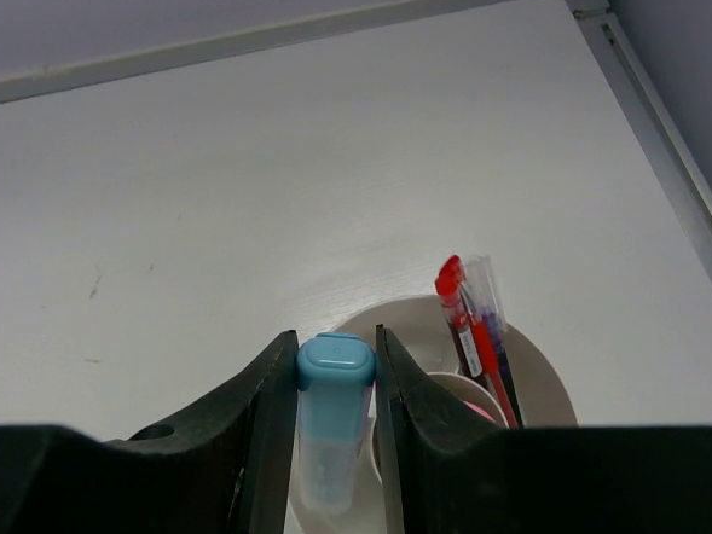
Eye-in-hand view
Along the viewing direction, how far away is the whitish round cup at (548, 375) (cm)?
I'd estimate 23.9 centimetres.

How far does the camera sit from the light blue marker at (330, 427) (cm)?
The depth is 14.8 centimetres.

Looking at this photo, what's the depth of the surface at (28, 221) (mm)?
It's 369 millimetres away.

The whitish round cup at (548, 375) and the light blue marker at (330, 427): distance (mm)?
I get 139 millimetres.

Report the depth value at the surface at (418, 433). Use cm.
I'd estimate 7.1 centimetres.

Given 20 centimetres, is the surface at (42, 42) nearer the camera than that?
No

